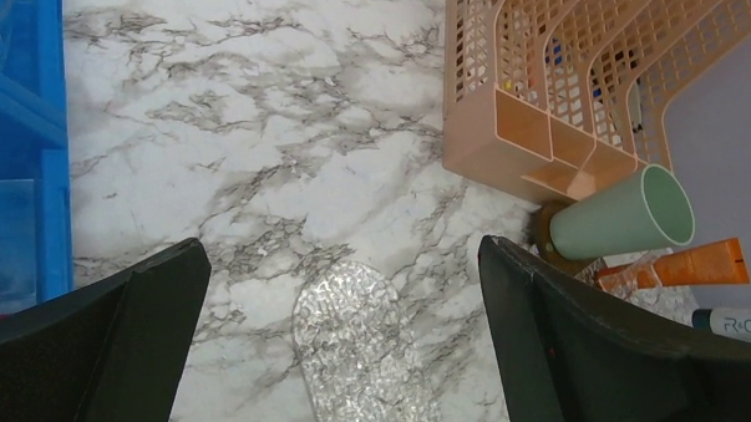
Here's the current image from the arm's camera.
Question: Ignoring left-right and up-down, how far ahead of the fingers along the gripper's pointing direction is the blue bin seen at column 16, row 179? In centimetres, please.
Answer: 14.4 cm forward.

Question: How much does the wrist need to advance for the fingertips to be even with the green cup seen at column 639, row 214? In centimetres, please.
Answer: Roughly 20.0 cm.

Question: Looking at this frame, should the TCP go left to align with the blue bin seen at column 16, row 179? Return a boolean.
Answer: true

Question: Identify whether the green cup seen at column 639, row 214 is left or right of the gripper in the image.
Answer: Pretty sure it's right.

